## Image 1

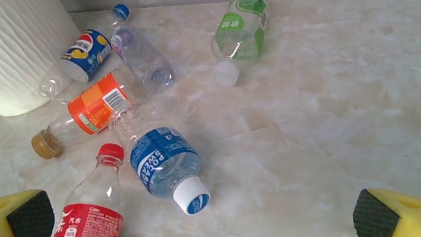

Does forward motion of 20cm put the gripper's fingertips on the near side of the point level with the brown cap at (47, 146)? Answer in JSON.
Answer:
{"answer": true}
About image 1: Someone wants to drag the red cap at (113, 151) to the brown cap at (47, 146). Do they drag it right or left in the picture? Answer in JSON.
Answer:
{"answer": "left"}
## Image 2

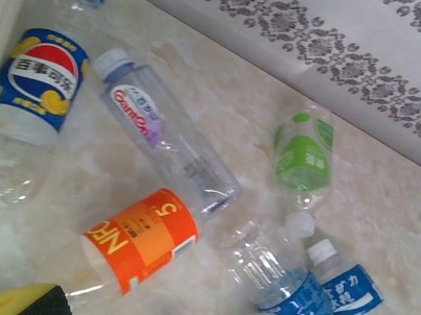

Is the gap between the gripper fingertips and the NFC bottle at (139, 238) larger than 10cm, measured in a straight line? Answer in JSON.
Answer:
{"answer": true}
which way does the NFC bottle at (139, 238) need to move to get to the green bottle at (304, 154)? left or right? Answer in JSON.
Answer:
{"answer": "right"}
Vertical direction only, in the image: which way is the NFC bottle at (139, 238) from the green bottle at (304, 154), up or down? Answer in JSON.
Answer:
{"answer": "down"}
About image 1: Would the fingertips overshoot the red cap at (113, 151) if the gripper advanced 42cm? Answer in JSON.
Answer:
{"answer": true}
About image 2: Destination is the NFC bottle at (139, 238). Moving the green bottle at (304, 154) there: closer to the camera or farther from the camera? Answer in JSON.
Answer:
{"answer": "closer"}
